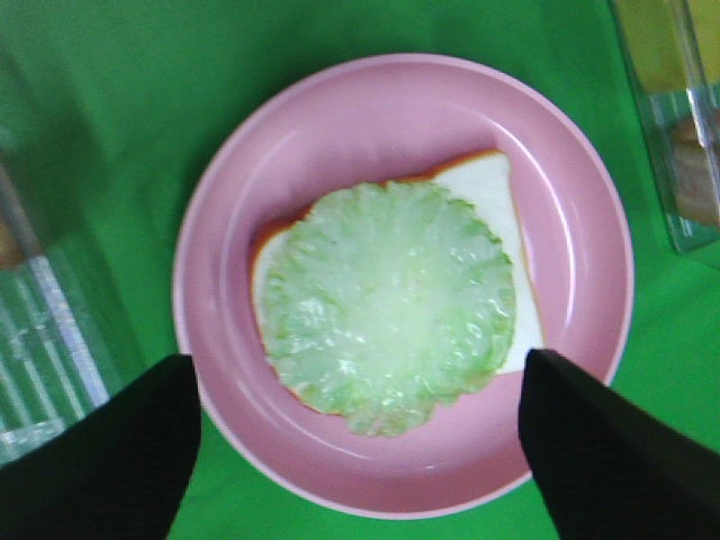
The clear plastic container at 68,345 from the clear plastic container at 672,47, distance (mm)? 301
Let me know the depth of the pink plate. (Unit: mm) 252
